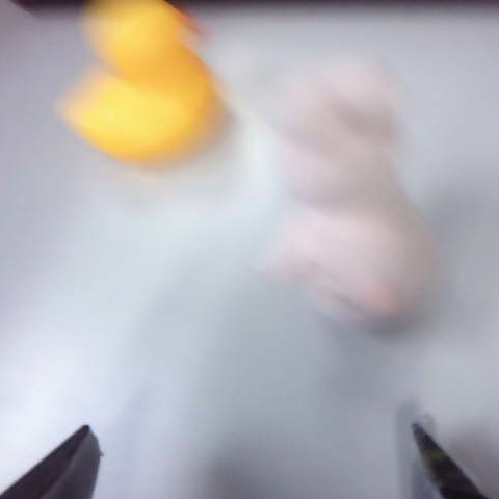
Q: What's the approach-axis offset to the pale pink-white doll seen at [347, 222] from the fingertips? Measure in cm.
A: Close to 2.8 centimetres.
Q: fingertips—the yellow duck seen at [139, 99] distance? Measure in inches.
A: approx 4.4 inches
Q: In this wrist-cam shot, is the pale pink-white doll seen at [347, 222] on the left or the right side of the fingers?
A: Right, judging by the image.
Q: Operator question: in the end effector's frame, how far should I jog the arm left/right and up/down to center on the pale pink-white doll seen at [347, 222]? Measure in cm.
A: It's 2.0 centimetres to the right and 3.3 centimetres up in the gripper's frame.
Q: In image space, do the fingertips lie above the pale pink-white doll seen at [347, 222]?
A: No.
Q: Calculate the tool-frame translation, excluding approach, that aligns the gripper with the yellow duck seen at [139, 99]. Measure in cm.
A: The in-plane displacement from the gripper axis to the yellow duck seen at [139, 99] amounts to 4.4 centimetres to the left and 4.2 centimetres up.
